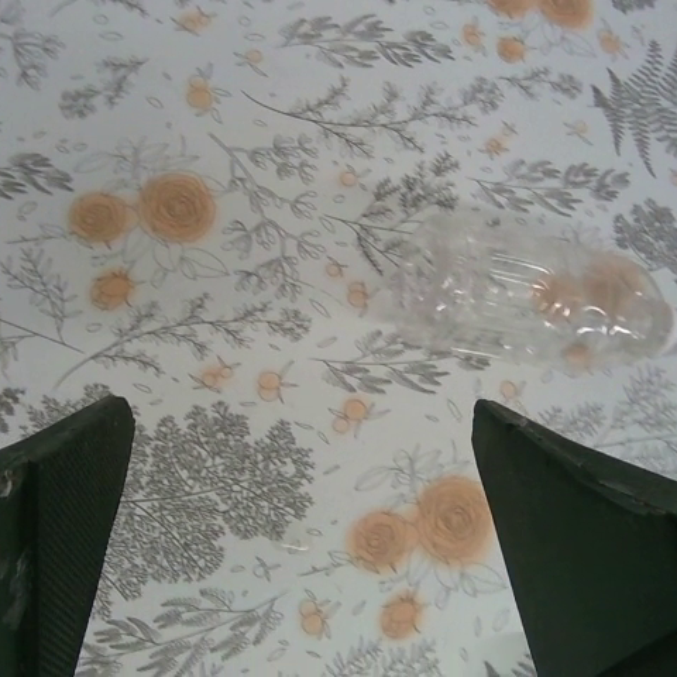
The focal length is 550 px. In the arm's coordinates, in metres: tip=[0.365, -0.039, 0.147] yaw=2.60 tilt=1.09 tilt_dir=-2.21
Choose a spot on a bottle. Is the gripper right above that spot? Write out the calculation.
Bottle: at (484, 292)
Where the gripper would land: (253, 432)
Offset right in the image ≈ 0.131 m
Offset up in the image ≈ 0.081 m
Image right, in the arm's axes = (cos(yaw), sin(yaw)) = (cos(2.60), sin(2.60)) = (-0.857, 0.516)
Image up, in the arm's axes = (-sin(yaw), cos(yaw)) = (-0.516, -0.857)
Move = offset right × image right + offset up × image up = 0.131 × (-0.857, 0.516) + 0.081 × (-0.516, -0.857) = (-0.154, -0.002) m
Target = tip + move = (0.365, -0.039) + (-0.154, -0.002) = (0.211, -0.041) m
Length of the move = √((-0.154)² + (-0.002)²) = 0.154 m
Lined up (within 0.02 m)? 0.154 ≥ 0.02, so no
